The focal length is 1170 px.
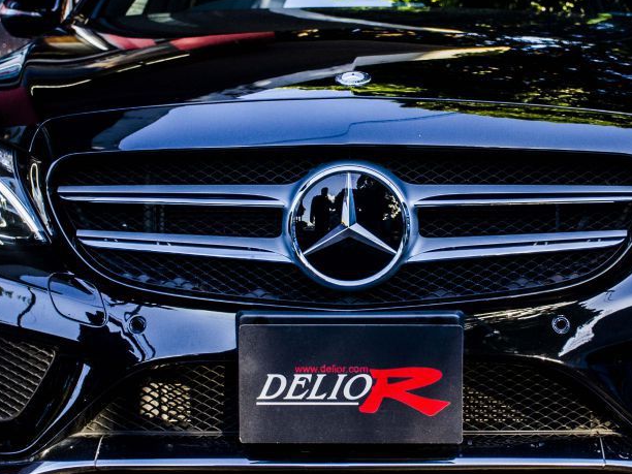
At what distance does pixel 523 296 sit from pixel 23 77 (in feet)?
3.79

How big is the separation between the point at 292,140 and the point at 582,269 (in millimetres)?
568

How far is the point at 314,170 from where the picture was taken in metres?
2.08

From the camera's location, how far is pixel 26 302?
6.86ft

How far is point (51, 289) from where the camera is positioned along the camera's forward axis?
2.09 meters

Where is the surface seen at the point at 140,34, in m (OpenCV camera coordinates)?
(-0.43, -0.50, 2.92)

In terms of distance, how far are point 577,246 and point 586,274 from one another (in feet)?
0.17

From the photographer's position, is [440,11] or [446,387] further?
[440,11]

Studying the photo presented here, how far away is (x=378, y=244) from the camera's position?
2035 mm

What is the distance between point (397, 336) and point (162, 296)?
0.42 meters

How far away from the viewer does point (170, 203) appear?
7.03 feet

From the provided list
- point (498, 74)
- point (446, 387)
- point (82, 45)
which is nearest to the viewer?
point (446, 387)

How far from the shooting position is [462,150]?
6.89 feet

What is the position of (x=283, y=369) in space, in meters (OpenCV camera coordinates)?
(-0.05, 0.22, 1.98)

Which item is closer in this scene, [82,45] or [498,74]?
[498,74]

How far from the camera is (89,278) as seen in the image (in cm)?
210

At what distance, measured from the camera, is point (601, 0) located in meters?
3.33

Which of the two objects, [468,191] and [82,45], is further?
[82,45]

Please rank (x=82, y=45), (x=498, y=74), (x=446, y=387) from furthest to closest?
(x=82, y=45) > (x=498, y=74) > (x=446, y=387)

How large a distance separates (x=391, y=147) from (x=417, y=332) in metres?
0.34

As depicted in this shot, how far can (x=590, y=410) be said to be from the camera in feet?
6.70

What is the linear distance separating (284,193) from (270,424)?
40cm

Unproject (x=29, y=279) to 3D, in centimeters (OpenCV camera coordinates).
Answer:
(-50, 7, 210)
